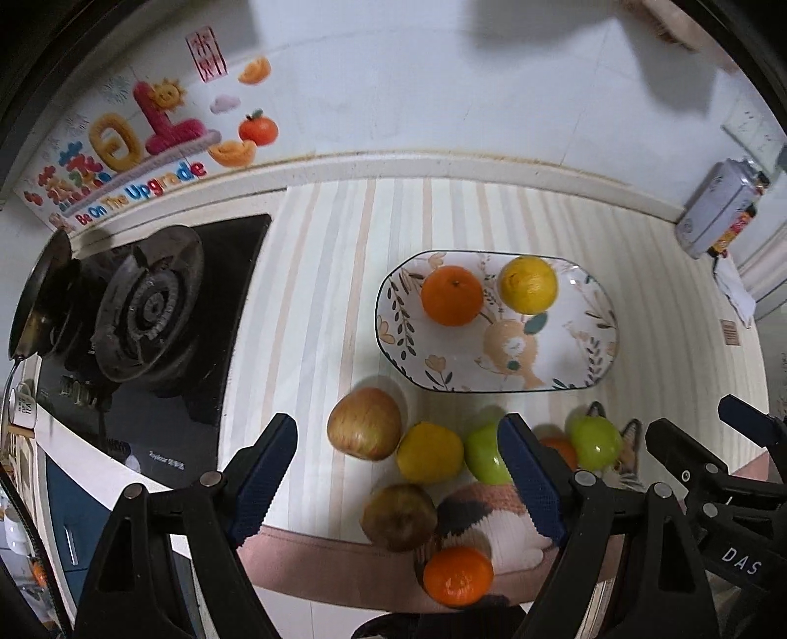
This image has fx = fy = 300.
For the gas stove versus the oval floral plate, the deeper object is the gas stove.
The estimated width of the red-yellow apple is 6.2 centimetres.
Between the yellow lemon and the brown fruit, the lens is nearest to the brown fruit.
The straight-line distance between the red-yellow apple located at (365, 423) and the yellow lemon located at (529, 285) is 19.5 centimetres.
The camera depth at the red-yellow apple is 23.4 centimetres.
